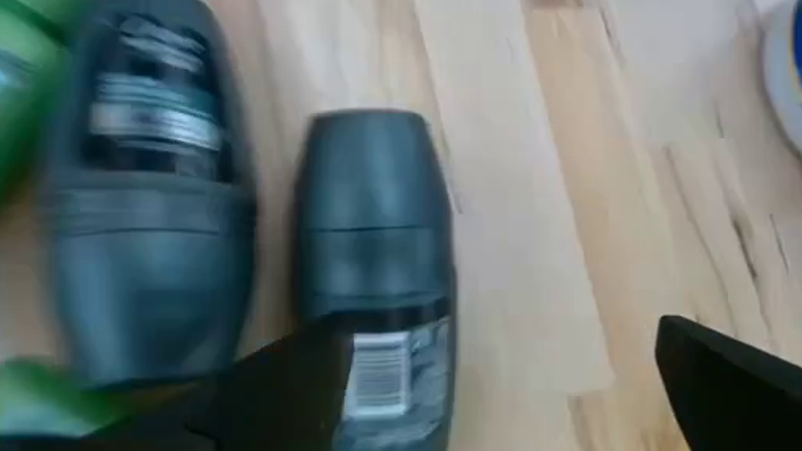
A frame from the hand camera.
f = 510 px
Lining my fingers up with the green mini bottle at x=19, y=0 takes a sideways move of 11.9 centimeters to the left.
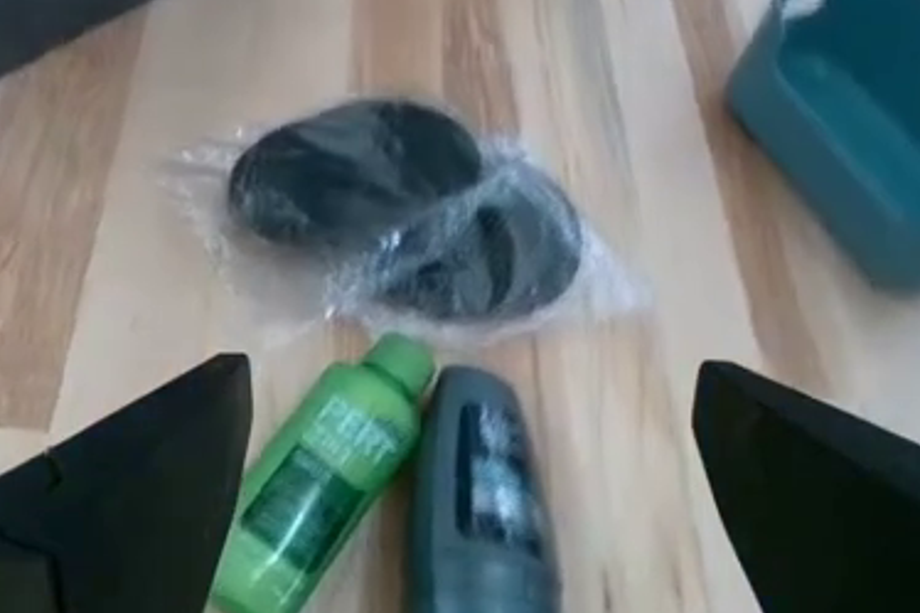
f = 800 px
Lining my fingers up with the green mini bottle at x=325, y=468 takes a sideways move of 3.2 centimeters to the left.
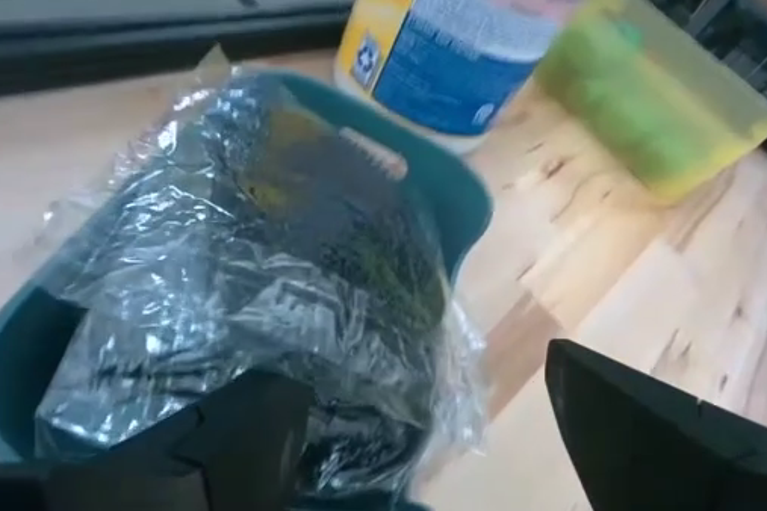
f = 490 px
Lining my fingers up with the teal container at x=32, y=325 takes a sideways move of 8.6 centimeters to the left.
